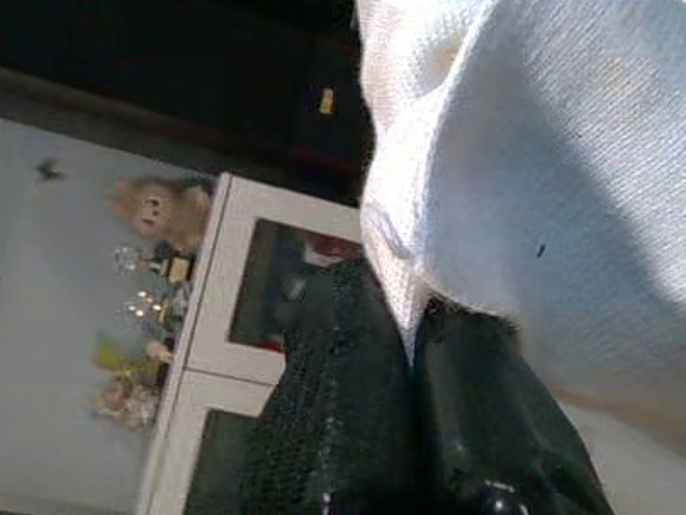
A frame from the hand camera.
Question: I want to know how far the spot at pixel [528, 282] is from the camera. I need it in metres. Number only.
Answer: 0.085

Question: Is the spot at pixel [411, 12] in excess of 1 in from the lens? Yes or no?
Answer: yes

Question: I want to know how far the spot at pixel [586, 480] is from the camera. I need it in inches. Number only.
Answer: 2.5

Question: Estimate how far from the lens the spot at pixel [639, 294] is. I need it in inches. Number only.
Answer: 3.4

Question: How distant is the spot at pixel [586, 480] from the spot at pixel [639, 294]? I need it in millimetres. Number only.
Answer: 33

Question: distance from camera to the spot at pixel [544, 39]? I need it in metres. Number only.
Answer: 0.076

